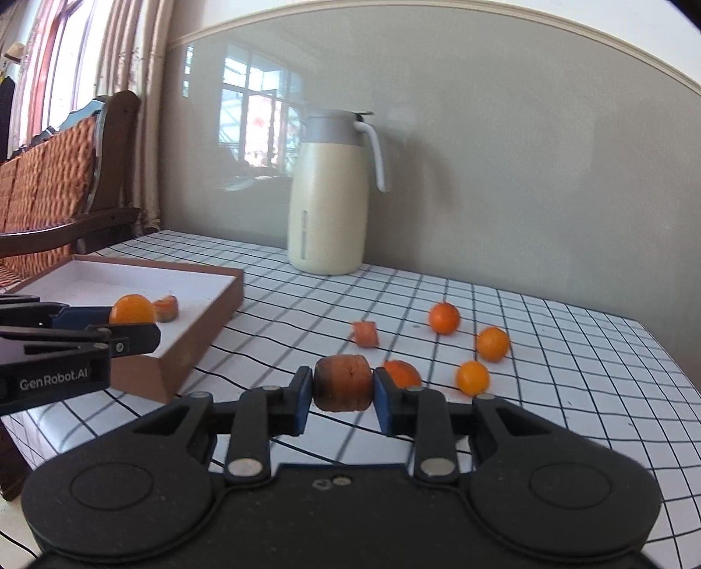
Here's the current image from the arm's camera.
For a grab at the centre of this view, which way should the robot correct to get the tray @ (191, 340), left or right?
left
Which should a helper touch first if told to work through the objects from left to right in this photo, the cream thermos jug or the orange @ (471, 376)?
the cream thermos jug
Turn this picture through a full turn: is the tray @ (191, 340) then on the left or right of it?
left
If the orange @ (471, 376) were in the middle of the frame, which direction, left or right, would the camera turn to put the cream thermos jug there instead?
left
